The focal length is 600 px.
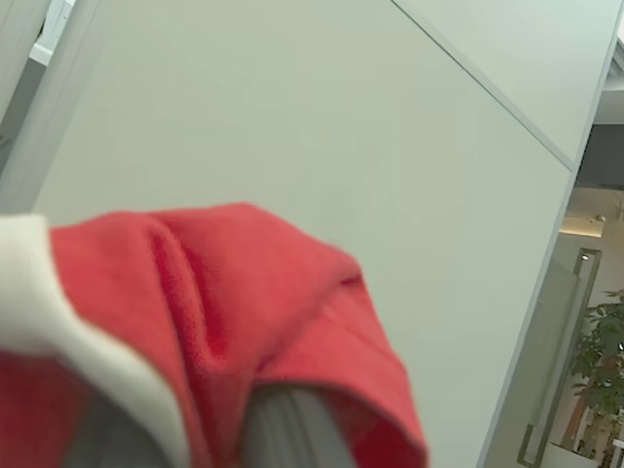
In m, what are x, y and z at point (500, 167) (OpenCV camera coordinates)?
(0.315, -0.116, 1.101)

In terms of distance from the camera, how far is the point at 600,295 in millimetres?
4411

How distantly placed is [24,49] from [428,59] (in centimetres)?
60.2

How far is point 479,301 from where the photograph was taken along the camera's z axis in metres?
1.121

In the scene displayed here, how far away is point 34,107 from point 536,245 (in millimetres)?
987

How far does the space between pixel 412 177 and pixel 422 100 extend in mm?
114

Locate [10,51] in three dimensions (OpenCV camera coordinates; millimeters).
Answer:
(-272, -166, 493)

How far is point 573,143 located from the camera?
1.264 metres

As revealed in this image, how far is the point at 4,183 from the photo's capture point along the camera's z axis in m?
0.517

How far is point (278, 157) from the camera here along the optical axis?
2.445ft

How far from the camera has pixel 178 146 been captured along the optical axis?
64.0cm

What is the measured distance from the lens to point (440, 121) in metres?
0.961

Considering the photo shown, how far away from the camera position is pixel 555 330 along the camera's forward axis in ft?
14.662

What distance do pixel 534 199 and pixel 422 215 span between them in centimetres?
33.4

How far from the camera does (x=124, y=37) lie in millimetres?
572

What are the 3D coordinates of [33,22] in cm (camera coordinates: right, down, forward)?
(-25.4, -19.5, 50.2)

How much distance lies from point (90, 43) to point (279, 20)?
249 millimetres

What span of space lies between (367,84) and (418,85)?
0.361ft
